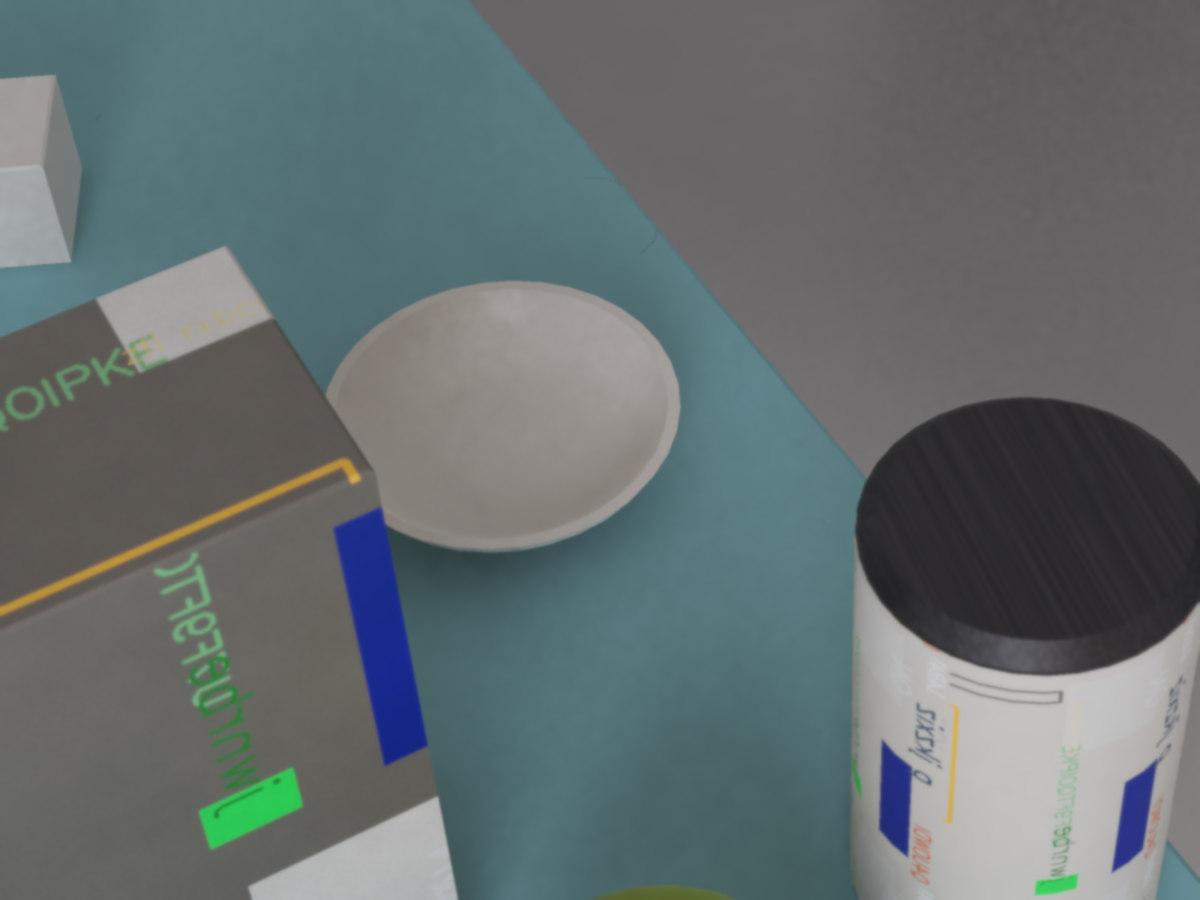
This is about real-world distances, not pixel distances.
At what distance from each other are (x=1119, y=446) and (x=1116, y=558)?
0.027 metres

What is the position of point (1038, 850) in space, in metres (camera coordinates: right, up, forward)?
(0.085, -0.077, 0.518)

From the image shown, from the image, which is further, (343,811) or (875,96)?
(875,96)

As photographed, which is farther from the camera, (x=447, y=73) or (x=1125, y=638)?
(x=447, y=73)

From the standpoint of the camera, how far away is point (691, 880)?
588 millimetres

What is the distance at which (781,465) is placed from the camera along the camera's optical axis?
0.666 m

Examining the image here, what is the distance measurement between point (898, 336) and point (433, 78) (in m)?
1.011

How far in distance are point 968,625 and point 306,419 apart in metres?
0.123

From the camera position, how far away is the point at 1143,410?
1.696 metres

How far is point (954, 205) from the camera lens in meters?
1.829

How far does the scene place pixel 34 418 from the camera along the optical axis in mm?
461

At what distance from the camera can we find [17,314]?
0.718 m

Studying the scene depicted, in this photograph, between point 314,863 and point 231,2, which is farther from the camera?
point 231,2

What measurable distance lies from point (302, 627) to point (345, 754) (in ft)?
0.132

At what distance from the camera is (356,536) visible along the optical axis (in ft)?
1.500

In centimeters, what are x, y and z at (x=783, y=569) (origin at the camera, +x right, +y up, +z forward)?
(4.4, -2.9, 64.4)

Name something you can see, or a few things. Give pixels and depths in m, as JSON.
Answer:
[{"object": "can", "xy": [1021, 656], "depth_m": 0.475}]

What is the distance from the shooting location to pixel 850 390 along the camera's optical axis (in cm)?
172.3
